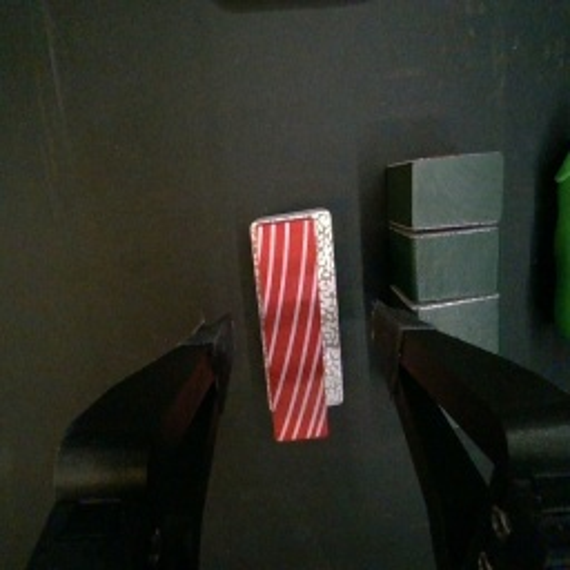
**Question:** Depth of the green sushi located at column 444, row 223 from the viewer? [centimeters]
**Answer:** 14.0

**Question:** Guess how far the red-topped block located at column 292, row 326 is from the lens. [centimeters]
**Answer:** 15.4

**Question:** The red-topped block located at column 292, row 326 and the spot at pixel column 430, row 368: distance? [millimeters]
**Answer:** 67

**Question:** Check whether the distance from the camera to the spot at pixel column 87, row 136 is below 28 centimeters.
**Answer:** Yes.

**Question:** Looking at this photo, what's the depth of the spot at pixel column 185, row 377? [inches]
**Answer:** 3.7

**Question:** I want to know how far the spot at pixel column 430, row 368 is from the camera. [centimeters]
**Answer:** 9.8

